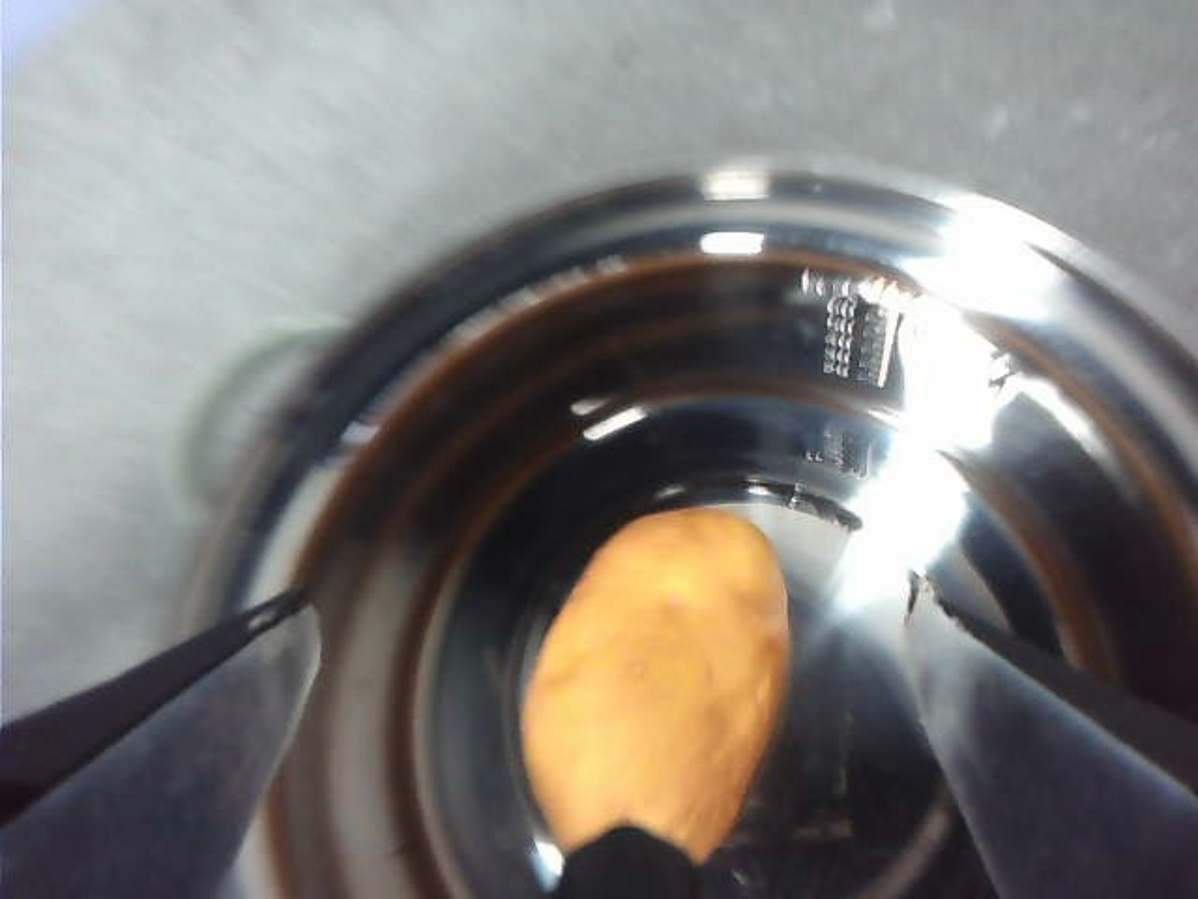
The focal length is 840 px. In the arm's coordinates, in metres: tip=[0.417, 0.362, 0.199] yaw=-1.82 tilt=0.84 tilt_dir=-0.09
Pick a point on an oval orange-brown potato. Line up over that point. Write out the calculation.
Oval orange-brown potato: pixel (659, 678)
Spot straight below the gripper: (661, 687)
Error right in the image: about 0.000 m
Error up in the image: about 0.002 m
Image right, in the arm's axes = (cos(yaw), sin(yaw)) = (cos(-1.82), sin(-1.82)) = (-0.247, -0.969)
Image up, in the arm's axes = (-sin(yaw), cos(yaw)) = (0.969, -0.247)
Move = error right * image right + error up * image up = 0.000 * (-0.247, -0.969) + 0.002 * (0.969, -0.247) = (0.002, 0.000) m
Target = tip + move = (0.417, 0.362) + (0.002, 0.000) = (0.419, 0.362) m
Distance to move = sqrt(0.002^2 + 0.000^2) = 0.002 m
Lined up to begin with (within 0.02 m)? 0.002 < 0.02, so yes
